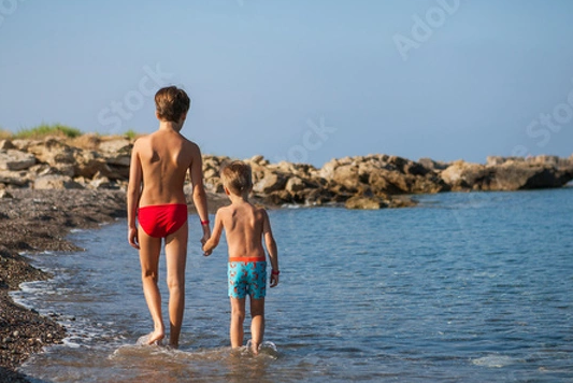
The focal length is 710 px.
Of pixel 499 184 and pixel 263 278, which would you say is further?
pixel 499 184

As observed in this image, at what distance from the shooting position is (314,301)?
29.3 ft

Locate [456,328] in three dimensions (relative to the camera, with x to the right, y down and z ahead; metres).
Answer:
(1.75, 1.41, 7.33)

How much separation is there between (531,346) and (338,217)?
19145 millimetres

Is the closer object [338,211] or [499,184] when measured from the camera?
[338,211]

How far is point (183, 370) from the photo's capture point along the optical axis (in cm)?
536

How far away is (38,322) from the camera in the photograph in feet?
21.2

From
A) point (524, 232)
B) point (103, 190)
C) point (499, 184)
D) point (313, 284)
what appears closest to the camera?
point (313, 284)

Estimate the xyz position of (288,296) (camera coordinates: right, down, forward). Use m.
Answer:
(0.03, 1.38, 9.36)

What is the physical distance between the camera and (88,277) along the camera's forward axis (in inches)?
395

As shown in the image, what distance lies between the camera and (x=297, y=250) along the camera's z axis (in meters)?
15.6

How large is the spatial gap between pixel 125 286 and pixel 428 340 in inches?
178

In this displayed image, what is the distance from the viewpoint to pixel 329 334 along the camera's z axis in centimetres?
706

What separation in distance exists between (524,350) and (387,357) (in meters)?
1.29

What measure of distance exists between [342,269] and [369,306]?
363 centimetres

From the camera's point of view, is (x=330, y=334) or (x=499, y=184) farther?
(x=499, y=184)

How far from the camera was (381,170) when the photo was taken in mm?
40829

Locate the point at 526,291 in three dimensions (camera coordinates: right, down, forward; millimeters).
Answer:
(3341, 1386, 9944)

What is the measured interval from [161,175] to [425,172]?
138ft

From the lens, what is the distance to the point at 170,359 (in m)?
5.65

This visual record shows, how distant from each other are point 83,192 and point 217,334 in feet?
59.8

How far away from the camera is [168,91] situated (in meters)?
5.66

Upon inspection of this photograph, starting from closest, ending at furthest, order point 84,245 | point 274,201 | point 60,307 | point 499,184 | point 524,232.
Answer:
point 60,307, point 84,245, point 524,232, point 274,201, point 499,184
